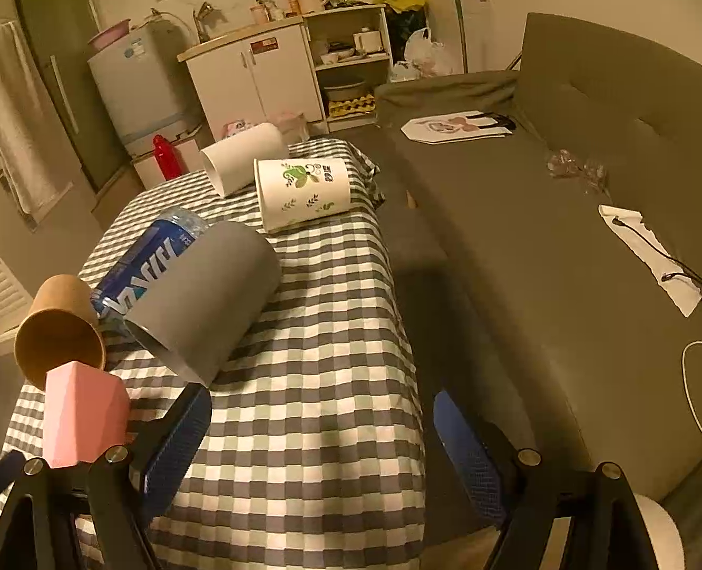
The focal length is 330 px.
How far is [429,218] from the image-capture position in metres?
0.77

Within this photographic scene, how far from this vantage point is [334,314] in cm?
22.1

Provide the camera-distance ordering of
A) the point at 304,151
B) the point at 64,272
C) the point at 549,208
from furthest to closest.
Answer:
the point at 64,272 → the point at 549,208 → the point at 304,151

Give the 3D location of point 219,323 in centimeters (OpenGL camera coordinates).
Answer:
(-7.7, -2.2, -17.8)

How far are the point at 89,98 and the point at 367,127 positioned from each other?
175.2 cm

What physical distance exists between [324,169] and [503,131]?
876 millimetres

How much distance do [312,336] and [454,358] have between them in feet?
2.12

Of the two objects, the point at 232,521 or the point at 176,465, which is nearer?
the point at 176,465

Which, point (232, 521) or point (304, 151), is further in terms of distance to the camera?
point (304, 151)

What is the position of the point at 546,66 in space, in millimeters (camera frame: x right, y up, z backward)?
(613, 669, -689)

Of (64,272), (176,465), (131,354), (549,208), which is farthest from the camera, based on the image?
(64,272)

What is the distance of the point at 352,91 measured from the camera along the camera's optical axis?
179.1 cm

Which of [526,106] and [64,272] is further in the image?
[64,272]

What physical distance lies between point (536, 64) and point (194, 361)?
1.17 metres

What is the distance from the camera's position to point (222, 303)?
0.595 feet

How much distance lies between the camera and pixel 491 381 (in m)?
0.70

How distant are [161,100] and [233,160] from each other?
1704mm

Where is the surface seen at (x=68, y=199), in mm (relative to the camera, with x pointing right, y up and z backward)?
(-1308, 426, -1053)

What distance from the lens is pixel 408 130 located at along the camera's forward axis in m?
0.95

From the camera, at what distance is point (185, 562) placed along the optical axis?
110 mm

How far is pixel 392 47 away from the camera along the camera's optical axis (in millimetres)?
1617

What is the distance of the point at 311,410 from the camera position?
174mm

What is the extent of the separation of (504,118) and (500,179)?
45.7 centimetres
